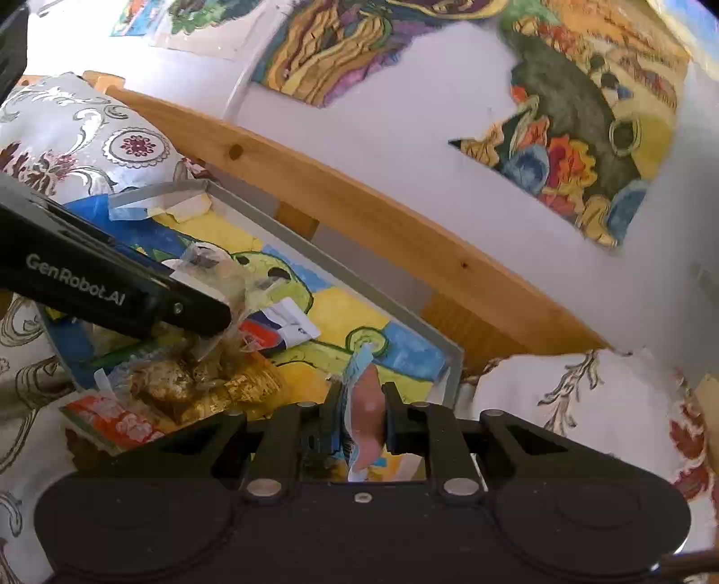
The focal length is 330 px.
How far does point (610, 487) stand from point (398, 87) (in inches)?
16.39

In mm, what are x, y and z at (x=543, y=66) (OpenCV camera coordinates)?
(212, -287, 277)

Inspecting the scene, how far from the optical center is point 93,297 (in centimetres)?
7.1

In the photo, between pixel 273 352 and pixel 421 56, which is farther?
pixel 421 56

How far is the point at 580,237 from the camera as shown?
1.075 ft

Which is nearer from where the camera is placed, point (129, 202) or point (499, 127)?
point (129, 202)

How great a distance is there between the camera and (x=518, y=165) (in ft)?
1.072

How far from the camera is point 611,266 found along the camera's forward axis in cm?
32.3

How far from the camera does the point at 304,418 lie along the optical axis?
95mm

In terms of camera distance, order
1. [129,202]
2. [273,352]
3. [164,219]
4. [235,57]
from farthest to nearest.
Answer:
[235,57] → [164,219] → [129,202] → [273,352]

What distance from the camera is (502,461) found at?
6.7 centimetres

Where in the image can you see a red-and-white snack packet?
(112, 422)

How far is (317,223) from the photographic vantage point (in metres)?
0.341

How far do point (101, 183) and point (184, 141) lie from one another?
0.143 meters

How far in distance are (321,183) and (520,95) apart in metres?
0.254

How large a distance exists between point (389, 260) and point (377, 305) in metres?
0.046

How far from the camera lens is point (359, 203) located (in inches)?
12.67

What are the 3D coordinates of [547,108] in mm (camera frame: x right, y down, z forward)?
(211, -232, 295)
